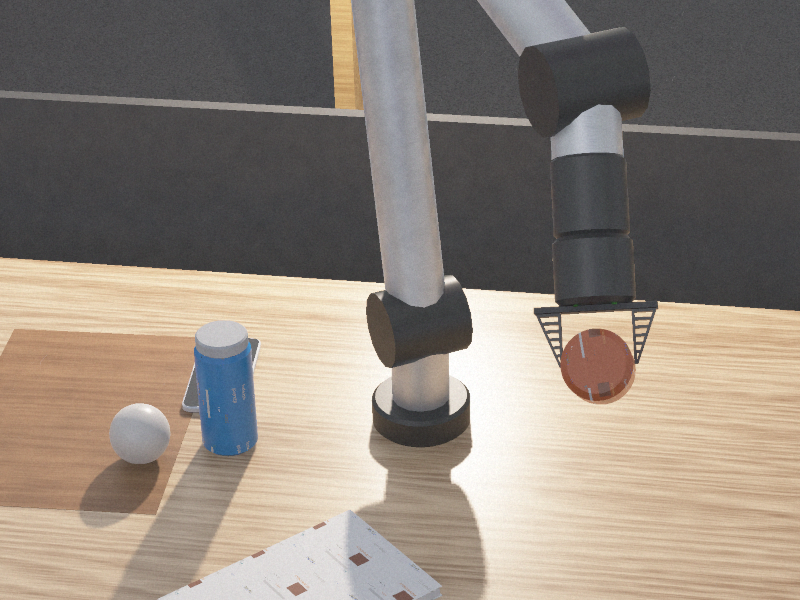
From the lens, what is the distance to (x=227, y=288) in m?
2.65

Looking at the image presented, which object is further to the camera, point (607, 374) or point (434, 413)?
point (434, 413)

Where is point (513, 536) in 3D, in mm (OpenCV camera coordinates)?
(118, 247, 2206)

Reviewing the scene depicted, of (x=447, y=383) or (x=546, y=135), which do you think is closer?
(x=546, y=135)

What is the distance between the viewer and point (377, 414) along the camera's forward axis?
92.64 inches

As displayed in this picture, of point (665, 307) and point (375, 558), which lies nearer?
point (375, 558)

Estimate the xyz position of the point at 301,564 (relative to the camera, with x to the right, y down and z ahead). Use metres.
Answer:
(-0.100, 0.269, 2.157)

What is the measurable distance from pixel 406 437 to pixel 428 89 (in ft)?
8.61

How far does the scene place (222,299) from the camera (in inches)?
103.25

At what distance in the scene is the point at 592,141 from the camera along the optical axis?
1.88 m

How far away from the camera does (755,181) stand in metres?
2.67

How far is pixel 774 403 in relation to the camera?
2.40 m

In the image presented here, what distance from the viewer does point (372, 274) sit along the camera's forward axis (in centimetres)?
284.5

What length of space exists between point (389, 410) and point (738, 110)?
2.58 meters

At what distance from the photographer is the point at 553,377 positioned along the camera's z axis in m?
2.46

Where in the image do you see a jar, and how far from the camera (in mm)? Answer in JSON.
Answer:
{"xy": [225, 388], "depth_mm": 2287}

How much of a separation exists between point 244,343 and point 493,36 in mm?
2948

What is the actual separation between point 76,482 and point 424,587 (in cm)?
43.0
